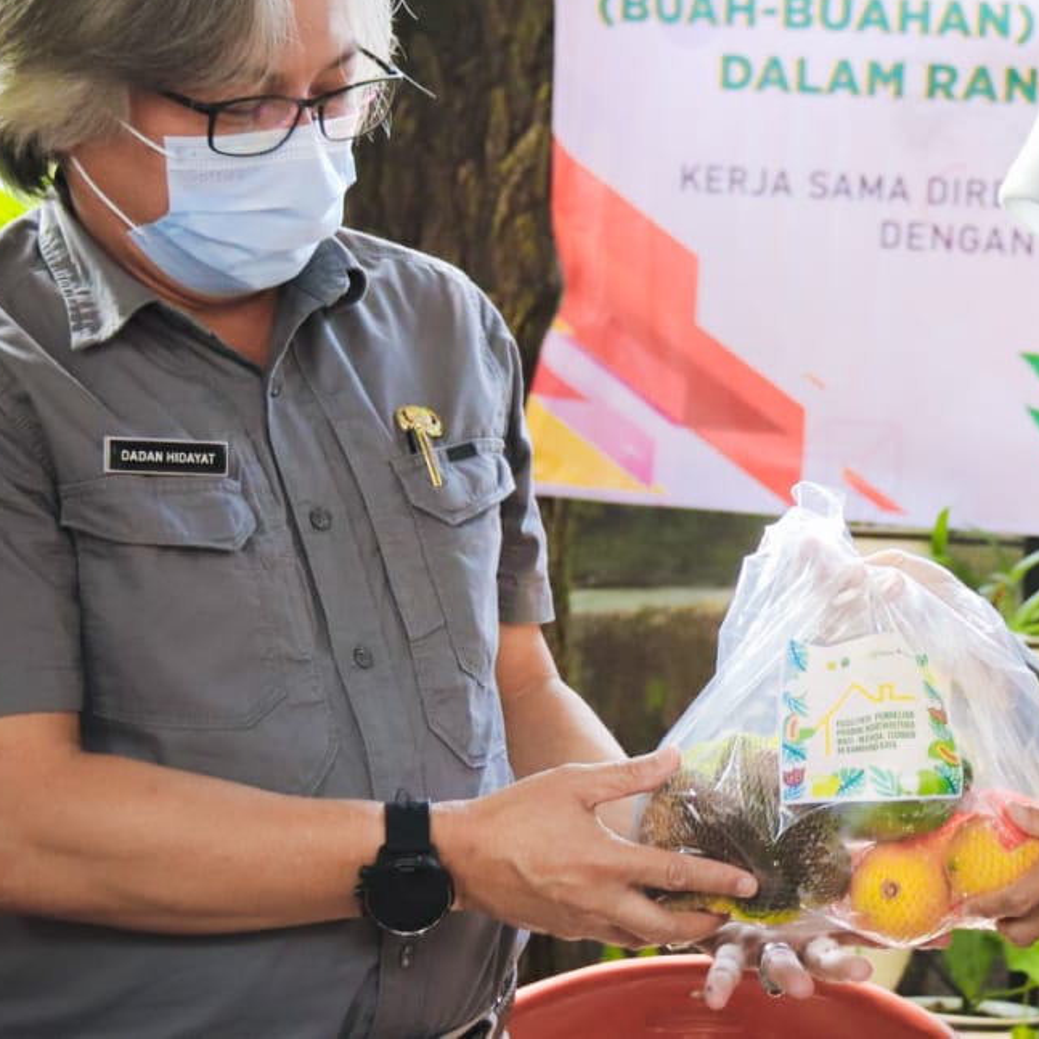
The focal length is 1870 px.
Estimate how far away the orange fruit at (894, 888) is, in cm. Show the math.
Edges: (900, 841), (900, 944)
Actual size ≈ 8.5 cm
Apparent size = 944 − 841 = 103 px
Distance = focal length × actual size / apparent size = 1870 × 8.5 / 103 = 154.3 cm
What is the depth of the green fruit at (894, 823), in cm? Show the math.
Edges: (832, 811), (957, 804)
Actual size ≈ 10.3 cm
Apparent size = √((957 − 832)² + (811 − 804)²) = 125 px
Distance = focal length × actual size / apparent size = 1870 × 10.3 / 125 = 154.1 cm
